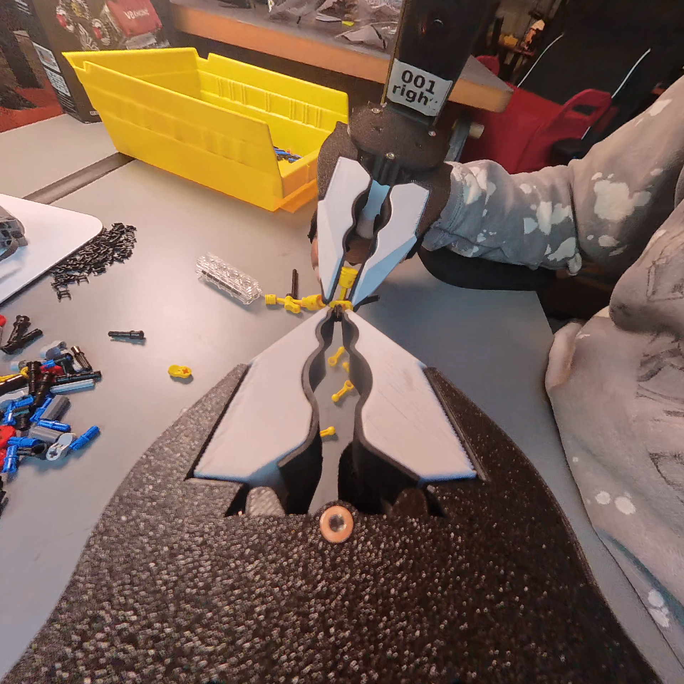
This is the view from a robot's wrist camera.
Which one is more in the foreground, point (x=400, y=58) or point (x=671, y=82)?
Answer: Should be point (x=400, y=58).
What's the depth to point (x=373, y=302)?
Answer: That's 305 mm.
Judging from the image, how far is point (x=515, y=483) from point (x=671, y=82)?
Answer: About 2142 mm.
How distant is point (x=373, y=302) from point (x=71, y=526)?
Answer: Somewhere around 273 mm.
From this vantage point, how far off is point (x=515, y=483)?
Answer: Somewhere near 63 mm.
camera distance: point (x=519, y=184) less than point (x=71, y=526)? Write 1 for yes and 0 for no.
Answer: 0
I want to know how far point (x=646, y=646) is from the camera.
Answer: I'd estimate 160 mm.
